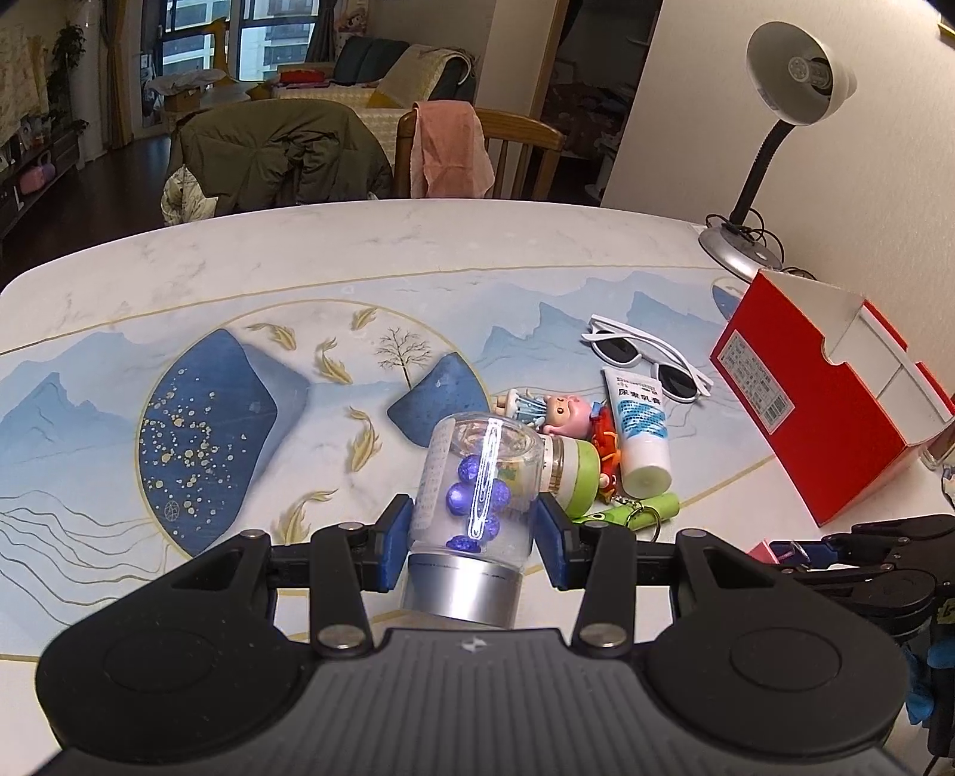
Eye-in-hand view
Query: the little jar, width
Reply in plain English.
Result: It's about 3.7 centimetres across.
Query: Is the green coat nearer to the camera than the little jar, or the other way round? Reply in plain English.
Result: The little jar is closer to the camera.
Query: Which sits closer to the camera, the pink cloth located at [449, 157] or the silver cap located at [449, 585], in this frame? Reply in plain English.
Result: That would be the silver cap.
